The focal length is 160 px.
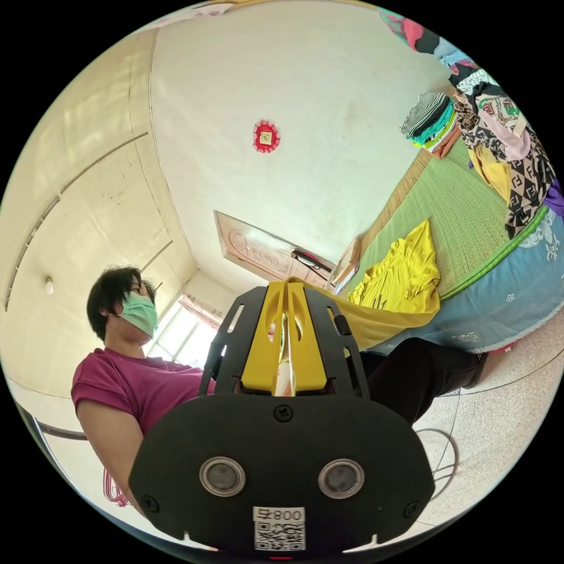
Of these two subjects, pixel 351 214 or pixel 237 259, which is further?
pixel 237 259

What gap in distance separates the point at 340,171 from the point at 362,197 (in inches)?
9.49

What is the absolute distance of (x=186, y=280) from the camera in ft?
11.120

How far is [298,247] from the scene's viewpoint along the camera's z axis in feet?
5.750

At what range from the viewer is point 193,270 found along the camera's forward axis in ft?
11.282

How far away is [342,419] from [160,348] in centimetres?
424.6

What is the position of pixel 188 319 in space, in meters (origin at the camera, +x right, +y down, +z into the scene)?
(-2.134, 0.736, 3.402)

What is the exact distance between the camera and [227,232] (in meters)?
2.179

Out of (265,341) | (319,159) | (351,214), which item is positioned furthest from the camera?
(351,214)

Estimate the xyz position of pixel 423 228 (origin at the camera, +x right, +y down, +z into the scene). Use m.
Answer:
(0.498, -0.206, 0.423)

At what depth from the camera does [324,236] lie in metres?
1.472

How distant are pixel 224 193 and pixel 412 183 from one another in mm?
1718

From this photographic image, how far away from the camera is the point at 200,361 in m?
3.098

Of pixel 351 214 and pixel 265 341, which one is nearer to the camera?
pixel 265 341

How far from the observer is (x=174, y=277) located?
2970 mm

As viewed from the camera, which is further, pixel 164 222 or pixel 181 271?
pixel 181 271

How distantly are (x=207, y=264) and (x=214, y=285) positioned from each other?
503mm

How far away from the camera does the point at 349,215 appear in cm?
118.0

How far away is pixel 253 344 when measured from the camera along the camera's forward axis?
0.074 meters

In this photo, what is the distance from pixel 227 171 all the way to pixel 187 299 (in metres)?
2.729

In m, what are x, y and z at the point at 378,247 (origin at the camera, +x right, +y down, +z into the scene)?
(0.566, -0.229, 0.840)

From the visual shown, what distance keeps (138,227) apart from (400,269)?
2.875 m

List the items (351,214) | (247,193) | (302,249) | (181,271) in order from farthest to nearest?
(181,271) > (302,249) > (247,193) > (351,214)
